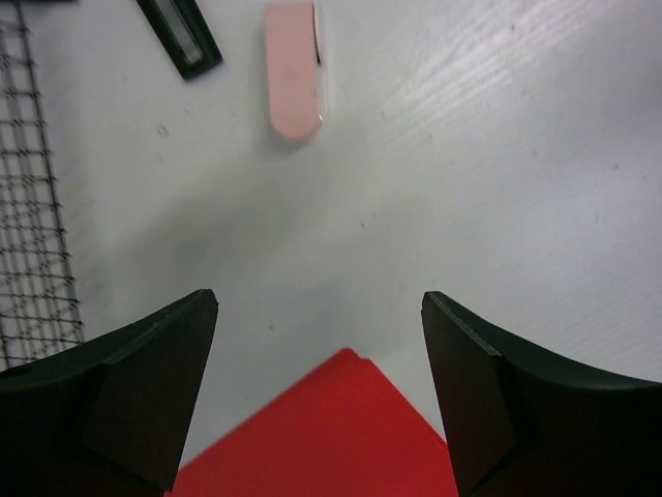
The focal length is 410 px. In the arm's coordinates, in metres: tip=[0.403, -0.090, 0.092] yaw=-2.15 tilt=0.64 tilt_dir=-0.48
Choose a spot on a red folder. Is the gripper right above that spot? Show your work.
Red folder: at (341, 435)
Going straight down, the gripper lands at: (335, 243)
Offset right in the image ≈ 0.003 m
Offset up in the image ≈ -0.133 m
Image right, in the arm's axes = (cos(yaw), sin(yaw)) = (cos(-2.15), sin(-2.15)) = (-0.547, -0.837)
Image up, in the arm's axes = (-sin(yaw), cos(yaw)) = (0.837, -0.547)
Move = offset right × image right + offset up × image up = 0.003 × (-0.547, -0.837) + (-0.133) × (0.837, -0.547) = (-0.113, 0.070) m
Target = tip + move = (0.403, -0.090) + (-0.113, 0.070) = (0.290, -0.020) m
Distance to move = √((-0.113)² + 0.070²) = 0.133 m
Lined up (within 0.02 m)? 0.133 ≥ 0.02, so no
